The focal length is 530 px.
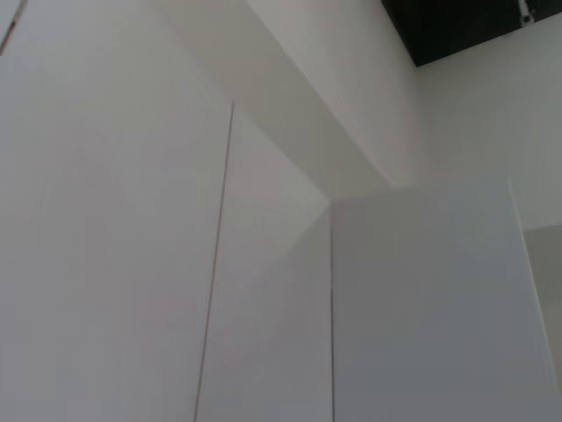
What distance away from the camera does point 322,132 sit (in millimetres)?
1387

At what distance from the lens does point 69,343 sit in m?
0.552

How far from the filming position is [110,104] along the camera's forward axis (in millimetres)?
680

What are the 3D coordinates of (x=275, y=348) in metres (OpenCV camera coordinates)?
(0.000, 0.227, 0.901)

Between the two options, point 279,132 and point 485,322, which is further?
point 279,132

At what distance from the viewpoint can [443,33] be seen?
8.132 feet

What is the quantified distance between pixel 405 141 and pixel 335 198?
830 millimetres

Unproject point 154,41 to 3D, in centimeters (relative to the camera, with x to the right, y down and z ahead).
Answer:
(-17.8, -25.4, 79.4)

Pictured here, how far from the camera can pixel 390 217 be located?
45.54 inches

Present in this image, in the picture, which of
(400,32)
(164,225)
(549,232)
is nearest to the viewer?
(164,225)

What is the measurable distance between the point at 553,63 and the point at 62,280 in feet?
7.474

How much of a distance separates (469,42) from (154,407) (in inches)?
92.68

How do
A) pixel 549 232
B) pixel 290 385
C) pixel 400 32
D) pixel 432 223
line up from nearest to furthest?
1. pixel 290 385
2. pixel 432 223
3. pixel 549 232
4. pixel 400 32

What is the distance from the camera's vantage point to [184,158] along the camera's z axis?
2.598ft

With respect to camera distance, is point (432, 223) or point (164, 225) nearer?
point (164, 225)

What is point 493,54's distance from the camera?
7.942ft

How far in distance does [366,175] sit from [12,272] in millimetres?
1225

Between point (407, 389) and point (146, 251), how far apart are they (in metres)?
0.567

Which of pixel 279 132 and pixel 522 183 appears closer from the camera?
pixel 279 132

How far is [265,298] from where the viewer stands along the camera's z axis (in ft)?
2.978

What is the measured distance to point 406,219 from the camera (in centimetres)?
113.6

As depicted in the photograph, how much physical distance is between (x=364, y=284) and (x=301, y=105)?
18.85 inches

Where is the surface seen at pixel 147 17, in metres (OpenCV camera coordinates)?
(-0.188, -0.290, 0.796)
